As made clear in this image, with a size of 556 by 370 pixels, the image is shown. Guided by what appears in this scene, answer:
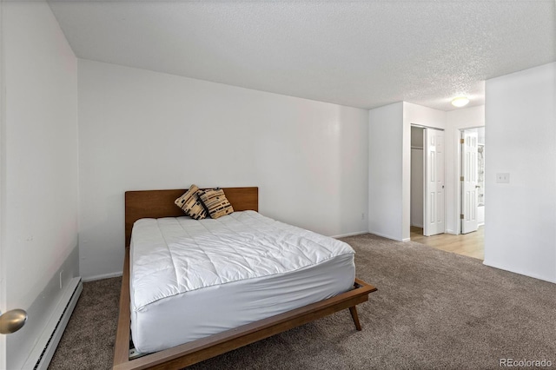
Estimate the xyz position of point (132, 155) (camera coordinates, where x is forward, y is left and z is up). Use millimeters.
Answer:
(2980, 1711, 342)

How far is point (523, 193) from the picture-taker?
9.87 feet

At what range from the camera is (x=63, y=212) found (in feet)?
7.42

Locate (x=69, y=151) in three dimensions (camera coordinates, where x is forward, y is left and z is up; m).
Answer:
(2.46, 2.02, 0.32)

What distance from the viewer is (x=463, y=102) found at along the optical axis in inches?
155

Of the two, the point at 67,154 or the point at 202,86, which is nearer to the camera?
the point at 67,154

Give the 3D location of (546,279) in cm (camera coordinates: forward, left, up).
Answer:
(280, -298, -104)

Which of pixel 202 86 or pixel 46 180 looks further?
pixel 202 86

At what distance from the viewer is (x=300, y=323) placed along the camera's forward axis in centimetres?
159

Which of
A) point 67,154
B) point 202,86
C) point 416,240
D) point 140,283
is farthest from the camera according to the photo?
point 416,240

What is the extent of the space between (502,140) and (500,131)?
11cm

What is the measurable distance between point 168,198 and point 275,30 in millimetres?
2229

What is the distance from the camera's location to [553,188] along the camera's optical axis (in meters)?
2.79

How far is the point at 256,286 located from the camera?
1.47 meters

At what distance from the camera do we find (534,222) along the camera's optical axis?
2918mm

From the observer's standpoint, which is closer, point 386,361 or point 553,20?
point 386,361

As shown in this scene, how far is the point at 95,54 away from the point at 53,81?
77 cm

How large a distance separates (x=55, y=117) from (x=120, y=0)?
1072 mm

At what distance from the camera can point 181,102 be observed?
3240 mm

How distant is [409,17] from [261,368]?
108 inches

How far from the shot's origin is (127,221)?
2.93 m

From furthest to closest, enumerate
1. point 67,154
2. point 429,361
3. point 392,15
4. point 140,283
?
point 67,154 → point 392,15 → point 429,361 → point 140,283

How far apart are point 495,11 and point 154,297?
3.01m
